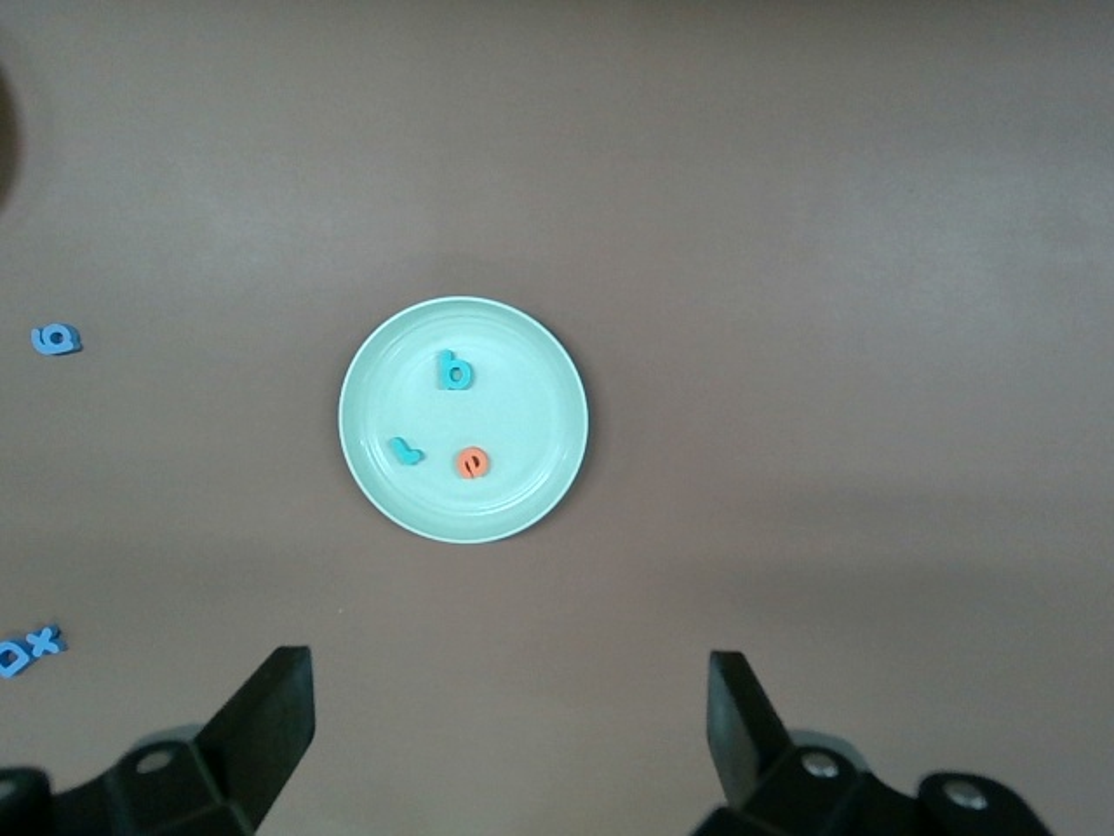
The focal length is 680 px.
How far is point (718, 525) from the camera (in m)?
0.565
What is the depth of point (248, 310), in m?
0.554
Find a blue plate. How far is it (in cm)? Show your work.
Location: (458, 373)
Edges: (340, 419), (587, 419)
Size in the image = 587 − 340 = 247 px
Physical size ≈ 19.8 cm
Distance from the camera = focal length × physical size / size in the image = 680 × 19.8 / 247 = 54.5 cm
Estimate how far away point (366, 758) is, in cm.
60.4
